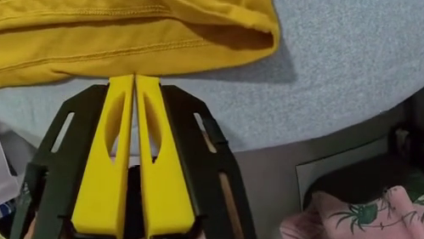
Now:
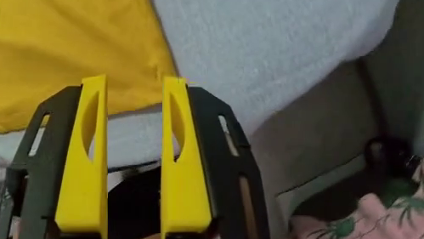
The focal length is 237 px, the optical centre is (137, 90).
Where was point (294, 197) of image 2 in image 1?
[314, 170]
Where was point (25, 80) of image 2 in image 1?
[44, 16]
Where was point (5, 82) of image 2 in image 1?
[15, 20]
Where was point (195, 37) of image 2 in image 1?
out of view
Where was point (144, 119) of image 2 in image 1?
[239, 85]
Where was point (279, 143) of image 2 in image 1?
hidden
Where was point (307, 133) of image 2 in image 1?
hidden
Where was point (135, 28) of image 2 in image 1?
out of view
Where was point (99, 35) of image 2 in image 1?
out of view
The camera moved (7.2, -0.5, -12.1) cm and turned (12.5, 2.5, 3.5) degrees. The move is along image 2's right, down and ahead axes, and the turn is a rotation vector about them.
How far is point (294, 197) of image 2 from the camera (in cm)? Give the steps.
Match in image 1: (314, 170)
Lens distortion: too large to triangulate
Depth by eye ≈ 111.0 cm
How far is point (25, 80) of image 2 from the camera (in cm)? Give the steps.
Match in image 1: (44, 16)
Lens distortion: too large to triangulate
Depth by eye ≈ 39.8 cm
